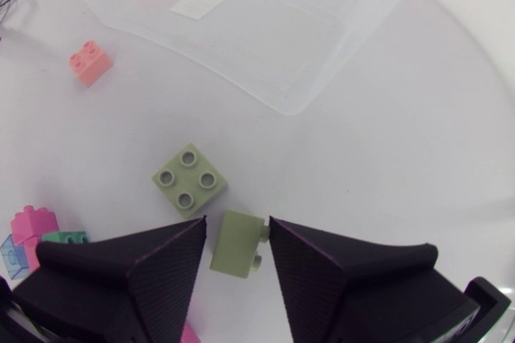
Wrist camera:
**Ignore everything else; how wide is the green brick at (x=189, y=181)? In centimeters, please. Format: JSON**
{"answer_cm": 3.1}

